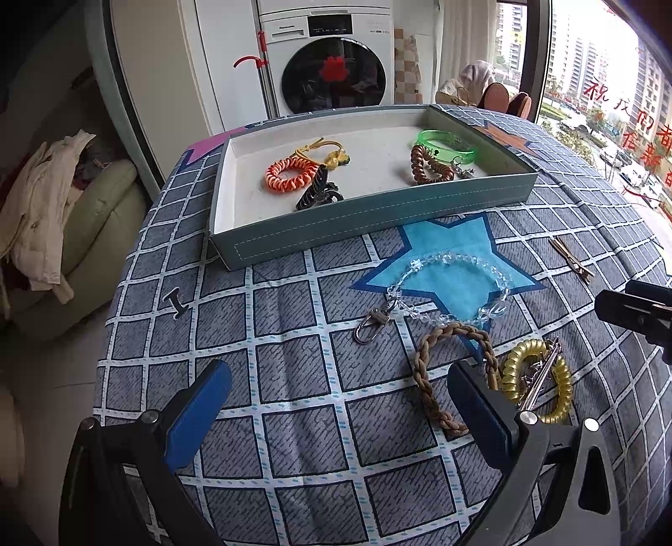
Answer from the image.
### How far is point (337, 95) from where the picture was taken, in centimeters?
97.8

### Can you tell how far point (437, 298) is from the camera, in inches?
5.9

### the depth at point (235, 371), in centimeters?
13.2

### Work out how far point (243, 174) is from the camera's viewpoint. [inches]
10.1

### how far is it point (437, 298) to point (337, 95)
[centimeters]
123.5

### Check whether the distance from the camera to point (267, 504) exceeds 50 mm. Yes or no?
Yes.

